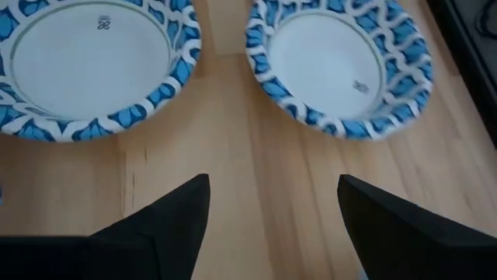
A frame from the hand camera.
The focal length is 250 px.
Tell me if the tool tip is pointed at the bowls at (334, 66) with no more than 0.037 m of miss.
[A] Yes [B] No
B

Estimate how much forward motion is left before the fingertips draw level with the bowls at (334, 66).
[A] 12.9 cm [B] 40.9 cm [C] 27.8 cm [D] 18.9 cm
D

